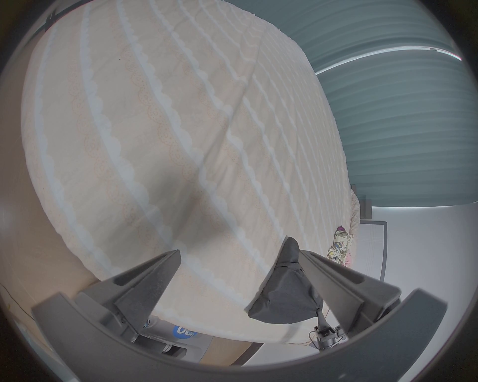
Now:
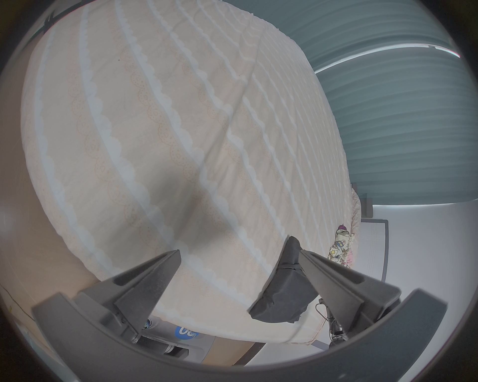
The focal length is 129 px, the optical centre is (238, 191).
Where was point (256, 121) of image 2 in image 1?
[256, 121]
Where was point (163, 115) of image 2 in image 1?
[163, 115]
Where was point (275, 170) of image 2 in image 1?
[274, 171]
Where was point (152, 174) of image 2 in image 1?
[152, 174]
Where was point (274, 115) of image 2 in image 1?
[274, 115]
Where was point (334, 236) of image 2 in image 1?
[332, 237]
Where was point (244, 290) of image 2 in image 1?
[242, 291]
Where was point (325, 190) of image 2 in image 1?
[324, 191]
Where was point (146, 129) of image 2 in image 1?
[145, 129]
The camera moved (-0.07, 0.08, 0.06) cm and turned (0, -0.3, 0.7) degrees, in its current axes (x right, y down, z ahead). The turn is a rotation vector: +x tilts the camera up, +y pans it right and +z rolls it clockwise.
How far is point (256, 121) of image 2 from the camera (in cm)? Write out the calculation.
Same point in image 1: (256, 121)
Lens distortion: too large to triangulate
Depth ≈ 22.2 cm
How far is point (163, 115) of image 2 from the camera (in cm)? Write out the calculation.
Same point in image 1: (163, 115)
Lens distortion: too large to triangulate
Depth ≈ 12.6 cm
